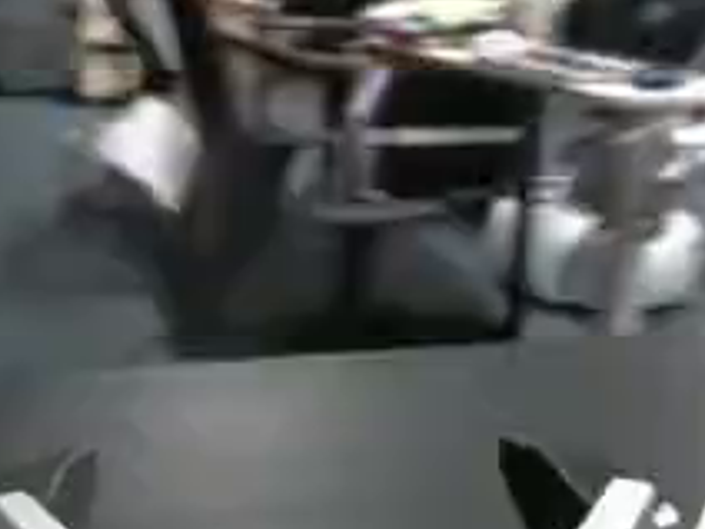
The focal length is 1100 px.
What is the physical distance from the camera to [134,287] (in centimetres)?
325.1

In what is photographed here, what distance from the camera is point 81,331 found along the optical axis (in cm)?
287.9

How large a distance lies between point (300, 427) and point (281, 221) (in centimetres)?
118.8

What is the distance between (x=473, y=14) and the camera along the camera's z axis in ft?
7.847

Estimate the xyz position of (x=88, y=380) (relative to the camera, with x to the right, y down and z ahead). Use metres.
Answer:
(-0.147, 0.064, 0.599)

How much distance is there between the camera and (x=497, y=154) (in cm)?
416.4

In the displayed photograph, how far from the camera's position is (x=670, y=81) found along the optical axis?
5.806 ft

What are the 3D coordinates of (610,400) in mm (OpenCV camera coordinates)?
(137, 73, 611)

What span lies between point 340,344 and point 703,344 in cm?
105.0

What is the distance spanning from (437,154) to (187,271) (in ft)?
7.973

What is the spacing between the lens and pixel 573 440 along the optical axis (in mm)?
567

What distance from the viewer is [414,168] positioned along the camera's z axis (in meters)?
4.159

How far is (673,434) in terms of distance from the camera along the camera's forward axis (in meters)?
0.575

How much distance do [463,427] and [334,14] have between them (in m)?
2.162

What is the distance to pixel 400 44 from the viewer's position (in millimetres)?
2279

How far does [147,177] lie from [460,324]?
194.0 cm

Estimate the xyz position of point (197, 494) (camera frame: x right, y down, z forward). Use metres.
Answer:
(-0.071, 0.103, 0.496)

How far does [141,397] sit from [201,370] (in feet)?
0.155
